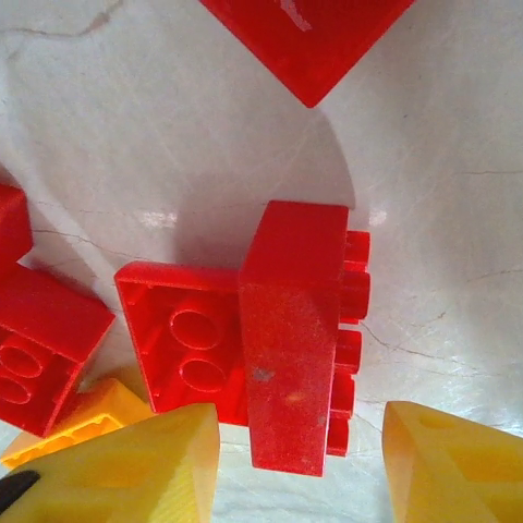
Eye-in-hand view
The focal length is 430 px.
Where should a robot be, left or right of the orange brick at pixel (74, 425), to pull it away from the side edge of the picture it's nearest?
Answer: right
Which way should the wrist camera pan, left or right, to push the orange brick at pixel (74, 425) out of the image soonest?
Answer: right
